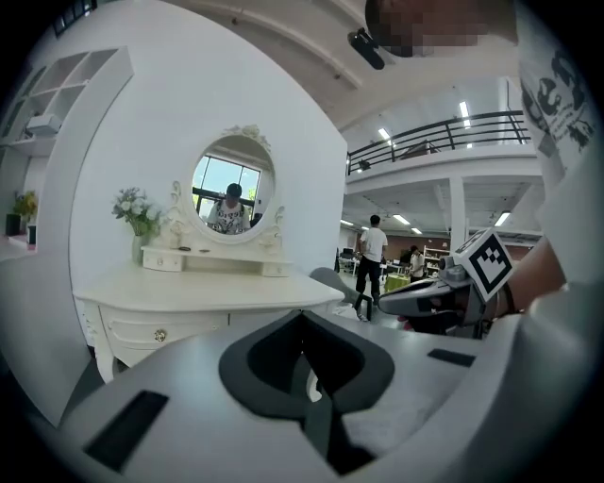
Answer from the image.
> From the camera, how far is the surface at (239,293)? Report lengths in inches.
17.8 inches.
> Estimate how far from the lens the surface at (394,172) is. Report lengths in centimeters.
223.4 centimeters.
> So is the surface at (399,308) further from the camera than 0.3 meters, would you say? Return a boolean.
False
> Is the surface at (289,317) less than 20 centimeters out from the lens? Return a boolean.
True
